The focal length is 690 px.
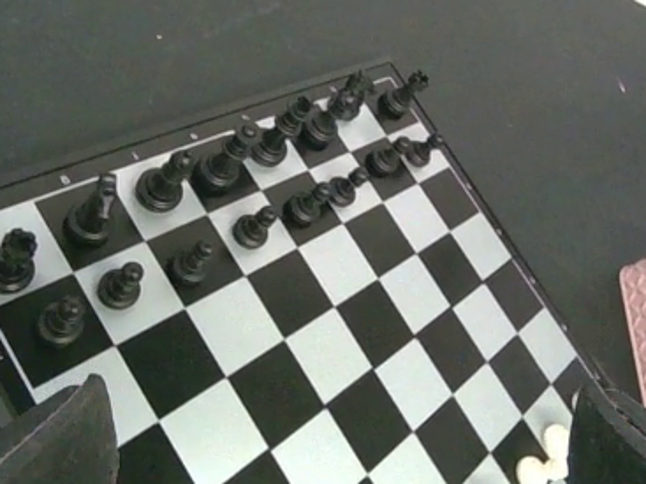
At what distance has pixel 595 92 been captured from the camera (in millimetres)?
559

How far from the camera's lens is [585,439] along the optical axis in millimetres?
90

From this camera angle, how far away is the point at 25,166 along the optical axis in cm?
28.2

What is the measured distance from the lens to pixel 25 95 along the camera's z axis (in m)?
0.295

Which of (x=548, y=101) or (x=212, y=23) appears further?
(x=548, y=101)

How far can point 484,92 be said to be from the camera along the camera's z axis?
18.70 inches

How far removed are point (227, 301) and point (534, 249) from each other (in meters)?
0.224

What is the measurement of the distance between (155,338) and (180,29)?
0.569 ft

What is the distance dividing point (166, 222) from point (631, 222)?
363mm

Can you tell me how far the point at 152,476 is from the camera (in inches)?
9.71

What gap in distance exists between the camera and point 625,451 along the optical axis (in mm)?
77

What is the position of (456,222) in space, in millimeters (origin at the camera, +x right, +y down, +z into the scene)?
(74, -11, 381)

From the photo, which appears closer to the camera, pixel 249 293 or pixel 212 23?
pixel 249 293

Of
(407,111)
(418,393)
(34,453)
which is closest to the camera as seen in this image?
(34,453)

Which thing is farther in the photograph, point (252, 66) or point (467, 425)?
point (252, 66)

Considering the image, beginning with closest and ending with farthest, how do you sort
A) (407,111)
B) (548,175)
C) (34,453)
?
(34,453) → (407,111) → (548,175)

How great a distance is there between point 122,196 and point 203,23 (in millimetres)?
130

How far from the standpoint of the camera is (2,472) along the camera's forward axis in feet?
0.228

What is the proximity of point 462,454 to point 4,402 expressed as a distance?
0.193 meters

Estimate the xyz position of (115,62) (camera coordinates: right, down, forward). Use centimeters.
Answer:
(-9.9, -8.6, 32.6)

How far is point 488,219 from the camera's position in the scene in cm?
39.6

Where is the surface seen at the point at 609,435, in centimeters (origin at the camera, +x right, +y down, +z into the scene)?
(3.4, 2.3, 8.2)

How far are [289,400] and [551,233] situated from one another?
0.240 metres
